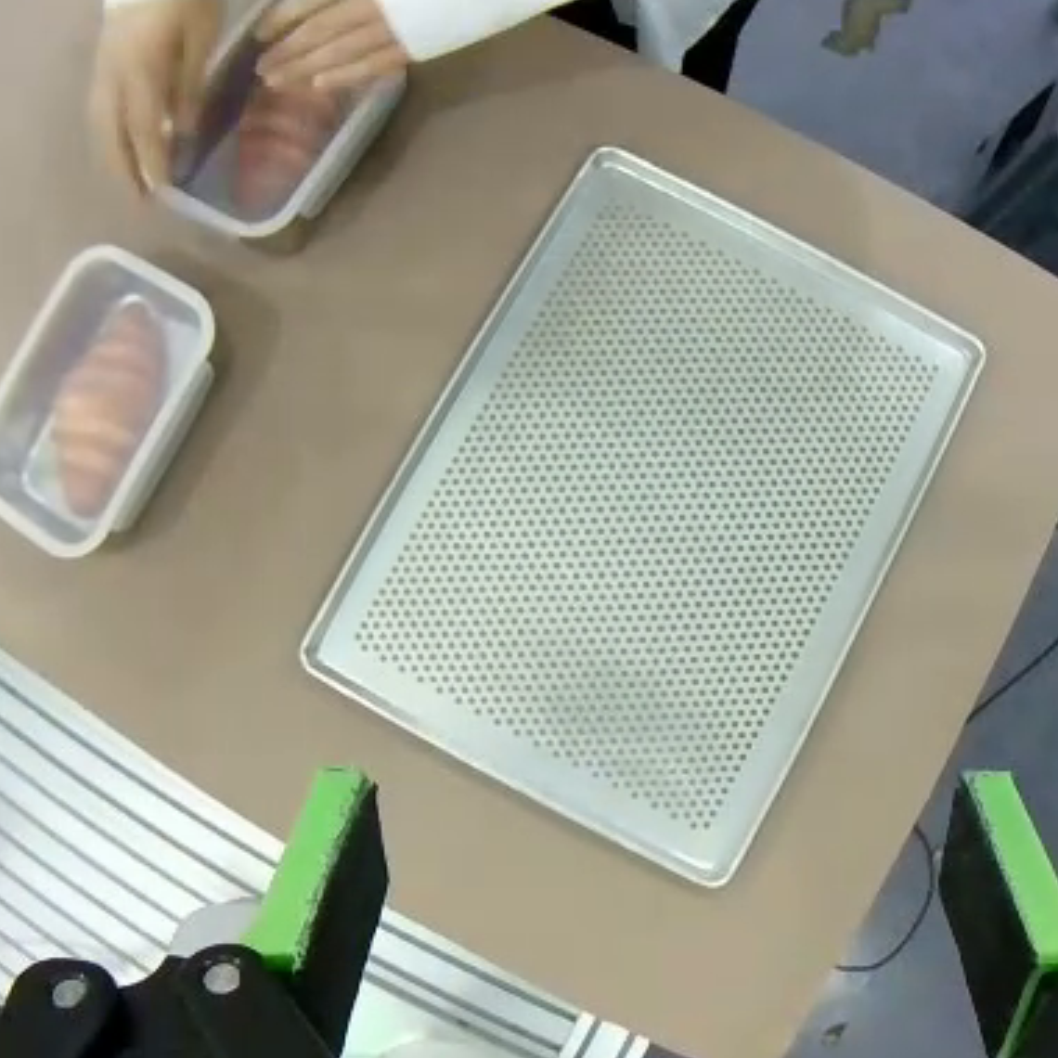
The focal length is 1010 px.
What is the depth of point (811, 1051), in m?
1.462
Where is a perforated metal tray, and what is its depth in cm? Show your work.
Pixel: (616, 569)
Endpoints: (505, 783), (792, 239)
Apparent size = √((792 − 505)² + (783 − 239)²) = 615 px
True size ≈ 41.0 cm
Distance from the camera = focal length × true size ÷ apparent size = 1010 × 41.0 ÷ 615 = 67.3 cm
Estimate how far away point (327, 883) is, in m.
0.106
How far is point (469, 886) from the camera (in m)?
0.604
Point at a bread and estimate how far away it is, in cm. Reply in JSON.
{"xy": [109, 396], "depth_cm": 60.5}
